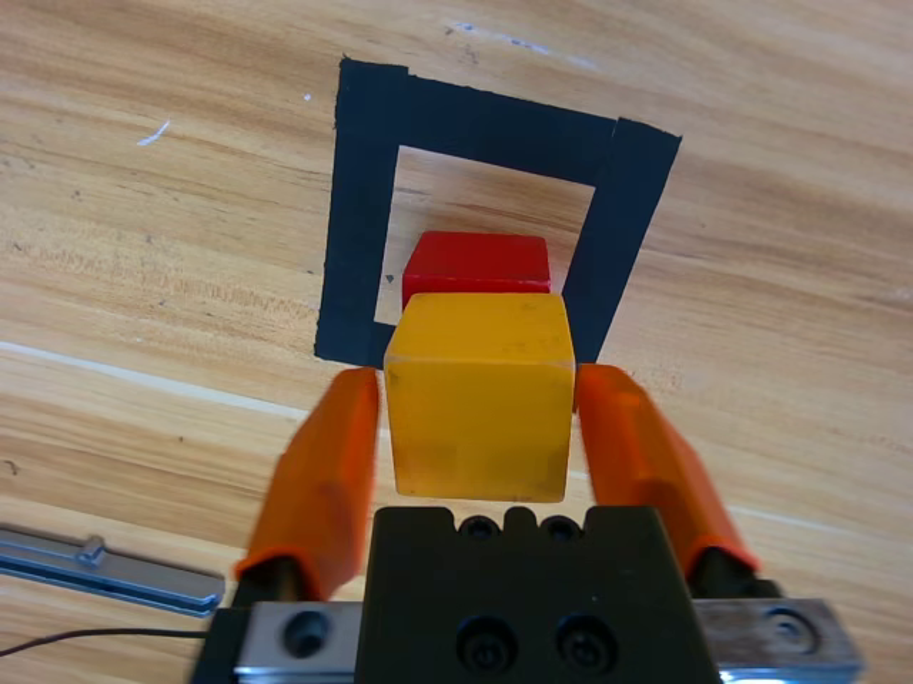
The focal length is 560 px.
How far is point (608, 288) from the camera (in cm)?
18.9
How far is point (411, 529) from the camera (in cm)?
7.8
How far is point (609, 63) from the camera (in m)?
0.156
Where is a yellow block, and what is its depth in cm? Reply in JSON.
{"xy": [480, 369], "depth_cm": 11.8}
